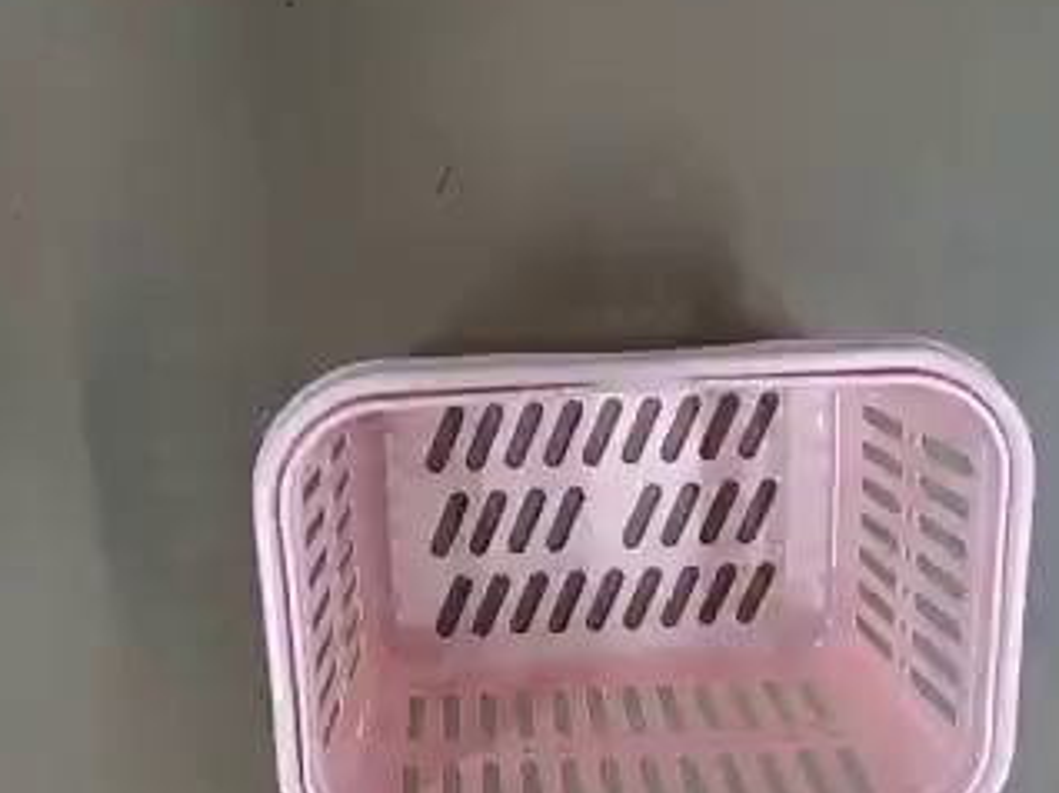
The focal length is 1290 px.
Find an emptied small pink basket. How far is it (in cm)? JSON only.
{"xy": [644, 611], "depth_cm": 62.2}
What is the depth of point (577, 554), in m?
0.61
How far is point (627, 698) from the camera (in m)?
0.60
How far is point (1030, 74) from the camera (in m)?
0.56
